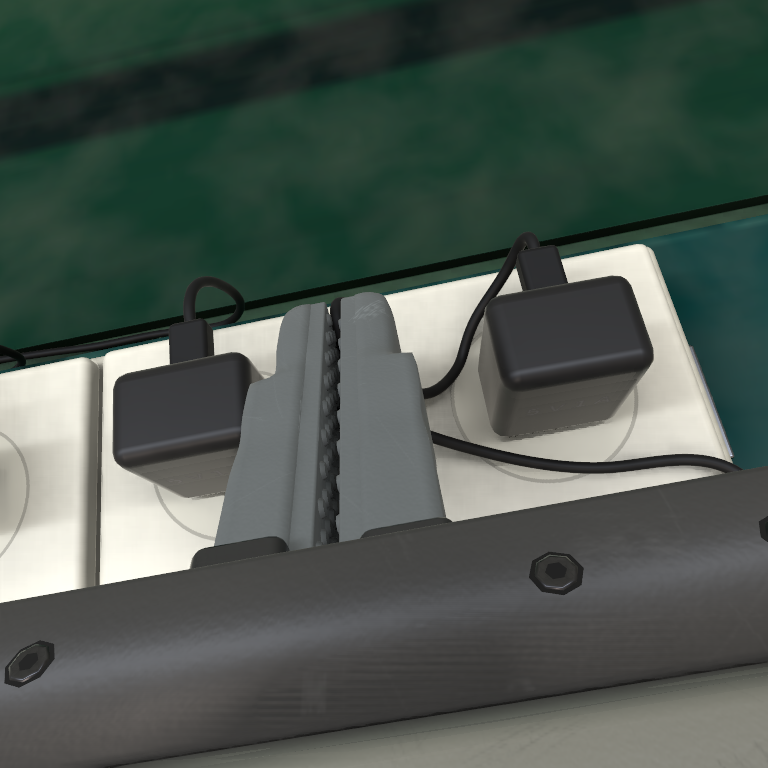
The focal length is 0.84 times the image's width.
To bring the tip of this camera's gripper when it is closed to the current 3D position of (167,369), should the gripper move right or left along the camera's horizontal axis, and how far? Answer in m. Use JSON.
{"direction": "left", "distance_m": 0.041}

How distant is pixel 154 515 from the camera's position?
18.3cm

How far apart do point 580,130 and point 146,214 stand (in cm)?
18.8

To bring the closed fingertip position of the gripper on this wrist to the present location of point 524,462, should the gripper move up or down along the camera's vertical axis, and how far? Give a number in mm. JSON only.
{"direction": "down", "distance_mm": 32}

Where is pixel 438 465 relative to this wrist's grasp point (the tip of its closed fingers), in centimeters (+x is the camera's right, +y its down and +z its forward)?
(2.4, 3.3, 2.5)

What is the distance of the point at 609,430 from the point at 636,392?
0.044 ft

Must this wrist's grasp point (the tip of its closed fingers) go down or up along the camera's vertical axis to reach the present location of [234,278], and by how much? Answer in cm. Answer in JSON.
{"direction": "up", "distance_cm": 3.2}

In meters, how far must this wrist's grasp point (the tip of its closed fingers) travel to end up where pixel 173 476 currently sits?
0.054

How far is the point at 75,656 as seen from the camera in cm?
6.2

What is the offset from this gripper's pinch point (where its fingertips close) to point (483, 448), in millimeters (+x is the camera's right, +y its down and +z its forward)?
(36, 28, 18)

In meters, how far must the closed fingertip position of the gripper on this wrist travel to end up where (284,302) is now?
0.118

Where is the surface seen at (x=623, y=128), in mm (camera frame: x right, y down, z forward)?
(98, -105, 267)

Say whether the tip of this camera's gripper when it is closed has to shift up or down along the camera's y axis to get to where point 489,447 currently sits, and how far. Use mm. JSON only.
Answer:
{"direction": "down", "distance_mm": 28}

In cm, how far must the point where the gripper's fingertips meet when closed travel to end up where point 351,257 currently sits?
11.6

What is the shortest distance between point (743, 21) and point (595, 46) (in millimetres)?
62

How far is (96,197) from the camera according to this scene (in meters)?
0.291

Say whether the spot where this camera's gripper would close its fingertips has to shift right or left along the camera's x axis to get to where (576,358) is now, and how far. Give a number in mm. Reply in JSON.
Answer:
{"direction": "right", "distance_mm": 51}

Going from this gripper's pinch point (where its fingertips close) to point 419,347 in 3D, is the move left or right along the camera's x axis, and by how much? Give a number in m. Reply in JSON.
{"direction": "right", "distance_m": 0.020}

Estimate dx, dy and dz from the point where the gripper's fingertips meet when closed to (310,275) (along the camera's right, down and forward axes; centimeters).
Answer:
(-2.0, -3.2, 10.9)

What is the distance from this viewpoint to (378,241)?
0.861 ft
